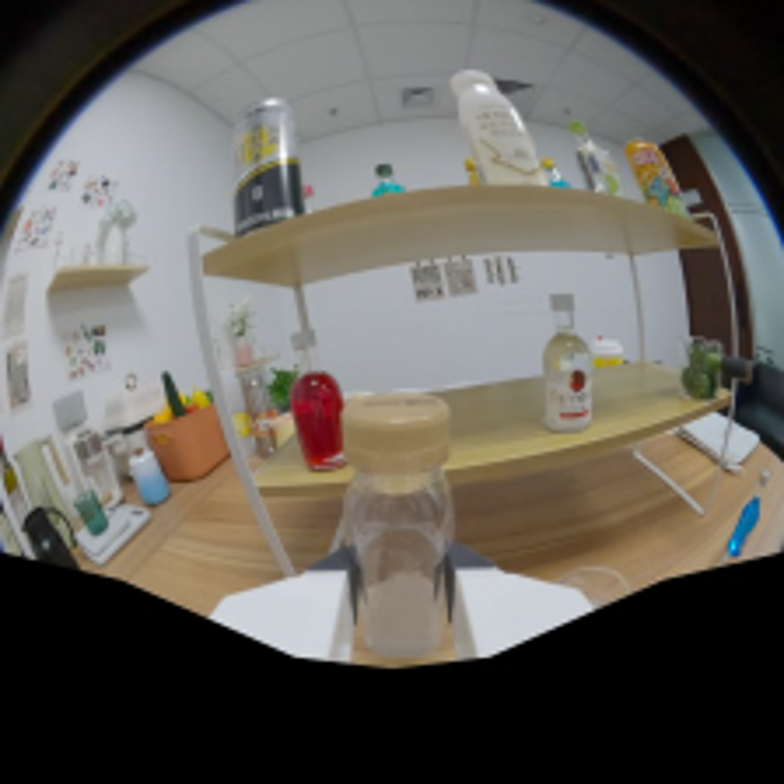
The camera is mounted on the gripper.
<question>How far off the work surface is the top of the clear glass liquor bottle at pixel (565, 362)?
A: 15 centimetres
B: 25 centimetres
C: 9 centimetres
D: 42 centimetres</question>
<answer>B: 25 centimetres</answer>
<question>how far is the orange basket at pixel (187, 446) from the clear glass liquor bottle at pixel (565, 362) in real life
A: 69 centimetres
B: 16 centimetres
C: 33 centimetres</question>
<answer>A: 69 centimetres</answer>
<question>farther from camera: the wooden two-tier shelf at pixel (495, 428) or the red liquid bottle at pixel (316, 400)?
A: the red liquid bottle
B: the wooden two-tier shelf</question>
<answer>B: the wooden two-tier shelf</answer>
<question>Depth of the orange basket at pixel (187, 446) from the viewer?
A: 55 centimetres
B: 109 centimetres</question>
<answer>A: 55 centimetres</answer>
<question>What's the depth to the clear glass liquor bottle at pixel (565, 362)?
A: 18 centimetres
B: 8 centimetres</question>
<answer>A: 18 centimetres</answer>
